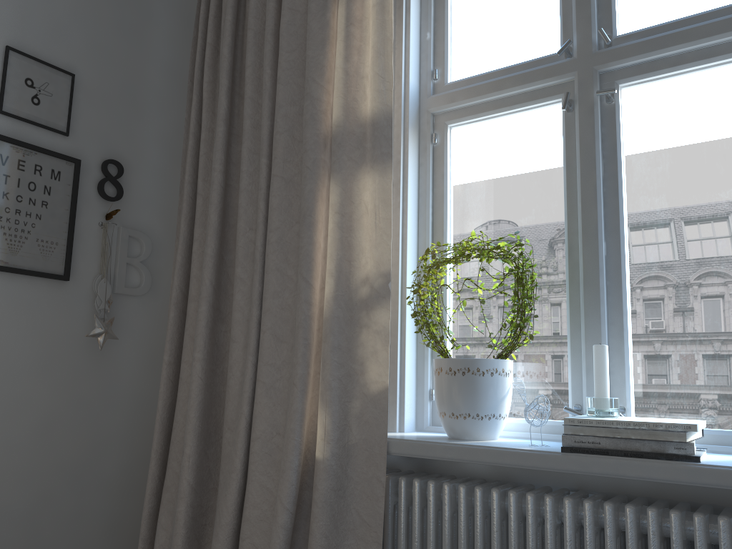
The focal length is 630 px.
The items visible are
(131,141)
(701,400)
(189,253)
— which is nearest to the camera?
(701,400)

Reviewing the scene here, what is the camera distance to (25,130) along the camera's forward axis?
6.61 feet

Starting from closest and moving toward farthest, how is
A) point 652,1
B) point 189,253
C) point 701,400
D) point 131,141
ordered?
point 701,400, point 652,1, point 189,253, point 131,141

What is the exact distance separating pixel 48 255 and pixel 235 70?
2.85 feet

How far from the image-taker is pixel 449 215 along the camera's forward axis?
1.99 m

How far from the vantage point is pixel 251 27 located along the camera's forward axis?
2098 mm

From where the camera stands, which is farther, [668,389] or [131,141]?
[131,141]

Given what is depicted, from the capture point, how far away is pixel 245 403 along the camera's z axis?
1.82 m

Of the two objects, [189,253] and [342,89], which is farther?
[189,253]

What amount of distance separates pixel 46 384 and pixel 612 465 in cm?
168

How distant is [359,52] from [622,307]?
3.35 feet

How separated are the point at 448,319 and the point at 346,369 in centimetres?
40

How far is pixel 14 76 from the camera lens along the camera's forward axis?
1992mm

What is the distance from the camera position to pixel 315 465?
167 centimetres

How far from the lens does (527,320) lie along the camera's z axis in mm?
1658

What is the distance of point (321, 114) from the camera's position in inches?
72.2

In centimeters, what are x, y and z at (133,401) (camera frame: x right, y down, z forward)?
(-83, 41, 227)

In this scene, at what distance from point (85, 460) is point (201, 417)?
529 millimetres

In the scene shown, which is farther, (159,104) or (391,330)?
(159,104)

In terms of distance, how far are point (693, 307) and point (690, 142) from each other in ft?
1.39

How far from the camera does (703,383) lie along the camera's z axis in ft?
5.00

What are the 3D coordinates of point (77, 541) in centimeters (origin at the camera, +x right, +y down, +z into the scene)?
(-94, 83, 207)

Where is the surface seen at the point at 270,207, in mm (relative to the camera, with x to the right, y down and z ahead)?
(-285, -234, 1891)
